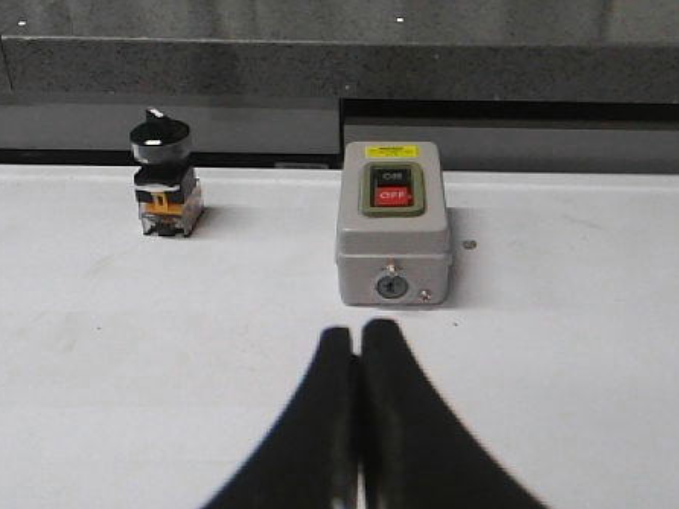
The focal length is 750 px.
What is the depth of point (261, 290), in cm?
41.1
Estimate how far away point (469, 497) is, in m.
0.069
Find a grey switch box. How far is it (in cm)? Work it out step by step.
Pixel: (393, 224)
Edges: (337, 224), (449, 224)
Apparent span = 449 - 337 = 112 px
Actual span ~ 5.7 cm
Depth = focal length * actual span / apparent span = 750 * 5.7 / 112 = 38.2 cm
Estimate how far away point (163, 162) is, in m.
0.433
